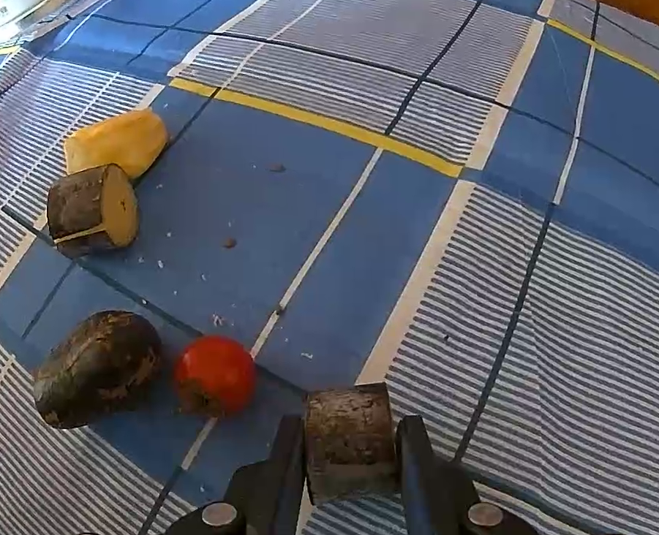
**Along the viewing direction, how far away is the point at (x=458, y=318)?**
Roughly 0.151m

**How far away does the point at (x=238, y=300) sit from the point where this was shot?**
Roughly 0.162m

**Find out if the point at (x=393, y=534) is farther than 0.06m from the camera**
Yep

